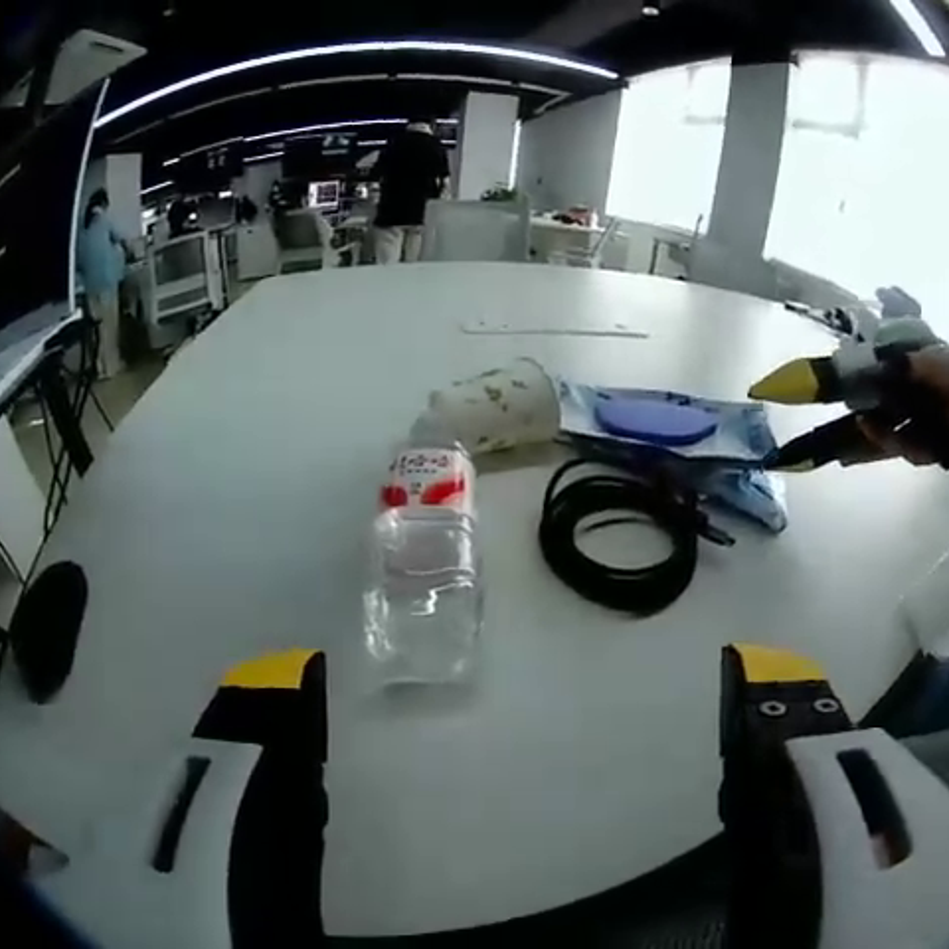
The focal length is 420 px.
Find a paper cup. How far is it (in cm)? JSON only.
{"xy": [495, 404], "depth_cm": 28.7}
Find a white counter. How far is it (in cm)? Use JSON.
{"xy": [275, 394], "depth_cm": 37.4}
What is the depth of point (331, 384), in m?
0.398
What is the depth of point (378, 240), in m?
2.278
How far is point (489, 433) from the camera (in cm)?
29.1
